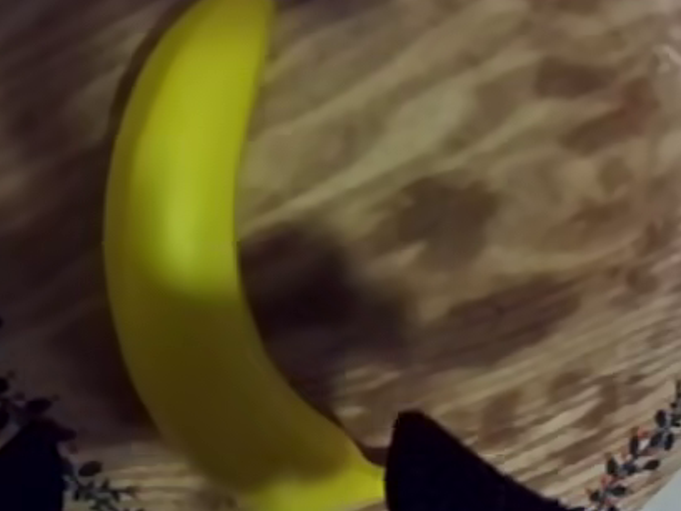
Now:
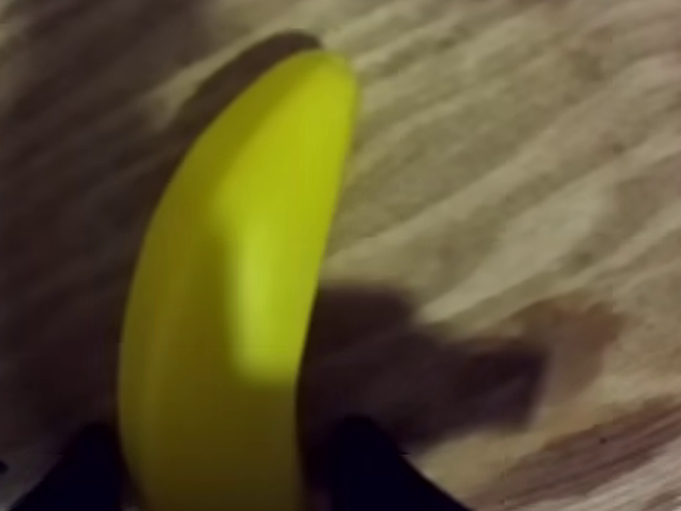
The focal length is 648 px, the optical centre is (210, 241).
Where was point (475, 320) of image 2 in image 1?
[375, 190]
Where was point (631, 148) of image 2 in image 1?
[486, 60]
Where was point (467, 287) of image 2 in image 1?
[365, 161]
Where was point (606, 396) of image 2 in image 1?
[496, 266]
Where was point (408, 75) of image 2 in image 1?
[312, 4]
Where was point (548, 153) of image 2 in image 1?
[419, 61]
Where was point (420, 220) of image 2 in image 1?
[325, 108]
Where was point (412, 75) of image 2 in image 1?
[314, 4]
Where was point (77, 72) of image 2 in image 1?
out of view
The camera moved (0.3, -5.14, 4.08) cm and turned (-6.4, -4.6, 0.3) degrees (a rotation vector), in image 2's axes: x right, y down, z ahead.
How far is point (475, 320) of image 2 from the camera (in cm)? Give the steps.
Same point in image 1: (375, 190)
Lens distortion: too large to triangulate
Depth by eye ≈ 13.1 cm
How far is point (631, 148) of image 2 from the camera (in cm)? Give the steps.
Same point in image 1: (486, 60)
Lens distortion: too large to triangulate
Depth by eye ≈ 11.5 cm
